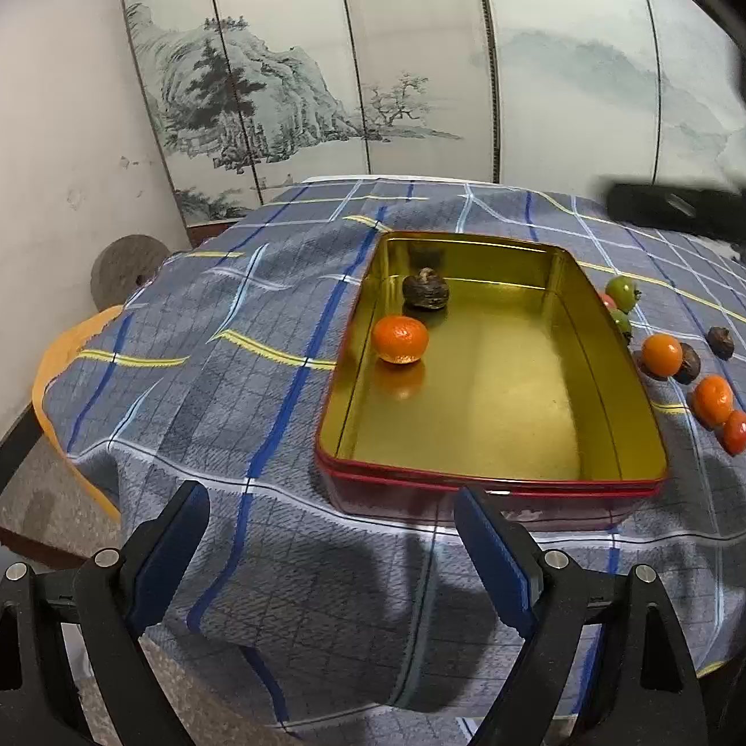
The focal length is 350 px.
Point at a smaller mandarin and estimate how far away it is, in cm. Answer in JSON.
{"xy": [400, 338], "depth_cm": 21.9}
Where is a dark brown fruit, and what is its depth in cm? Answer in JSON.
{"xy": [426, 291], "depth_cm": 26.4}
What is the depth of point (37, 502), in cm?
89.7
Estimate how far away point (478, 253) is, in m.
0.28
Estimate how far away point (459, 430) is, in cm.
19.9
